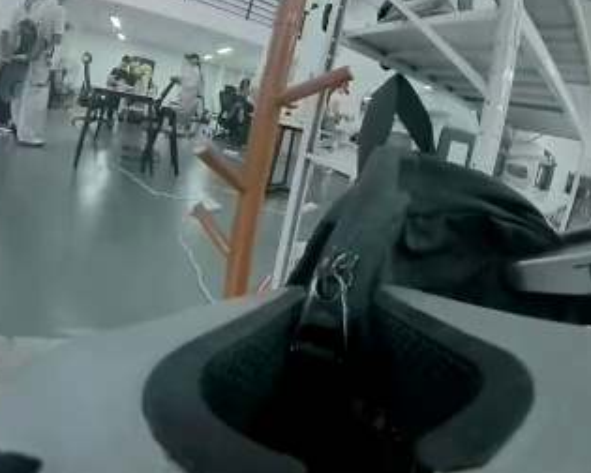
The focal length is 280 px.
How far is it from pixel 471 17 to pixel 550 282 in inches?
23.73

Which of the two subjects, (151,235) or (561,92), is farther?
(151,235)

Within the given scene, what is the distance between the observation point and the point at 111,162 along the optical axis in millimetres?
2665

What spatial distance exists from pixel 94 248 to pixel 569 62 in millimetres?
2939

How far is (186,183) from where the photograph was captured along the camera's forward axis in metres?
2.659

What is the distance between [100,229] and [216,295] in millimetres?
897

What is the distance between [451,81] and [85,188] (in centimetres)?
263.6

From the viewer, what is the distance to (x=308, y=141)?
88.5 centimetres

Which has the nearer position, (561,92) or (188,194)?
(561,92)

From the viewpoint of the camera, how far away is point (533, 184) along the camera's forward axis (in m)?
1.134

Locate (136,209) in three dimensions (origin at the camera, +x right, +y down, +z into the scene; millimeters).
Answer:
(-1150, -147, 1968)

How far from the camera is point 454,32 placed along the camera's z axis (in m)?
0.507

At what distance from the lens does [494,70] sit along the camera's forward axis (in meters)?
0.377

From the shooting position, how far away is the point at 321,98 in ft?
2.731

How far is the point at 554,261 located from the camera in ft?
0.481

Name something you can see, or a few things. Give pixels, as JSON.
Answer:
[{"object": "bag", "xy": [436, 231]}]

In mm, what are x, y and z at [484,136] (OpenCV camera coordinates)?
(342, -165, 421)

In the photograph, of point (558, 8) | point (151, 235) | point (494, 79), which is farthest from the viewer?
point (151, 235)
